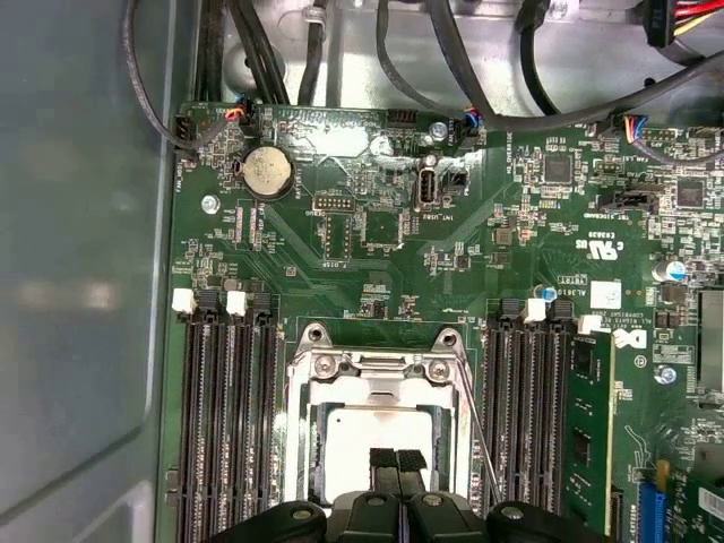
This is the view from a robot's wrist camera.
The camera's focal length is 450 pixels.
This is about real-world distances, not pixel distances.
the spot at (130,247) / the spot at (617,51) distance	0.228 m
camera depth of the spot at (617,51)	0.206 m
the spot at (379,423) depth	0.178 m
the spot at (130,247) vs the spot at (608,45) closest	the spot at (130,247)
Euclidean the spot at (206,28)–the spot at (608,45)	0.187 m
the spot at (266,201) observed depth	0.188 m
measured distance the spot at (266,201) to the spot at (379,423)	0.102 m
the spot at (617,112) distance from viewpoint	0.183 m
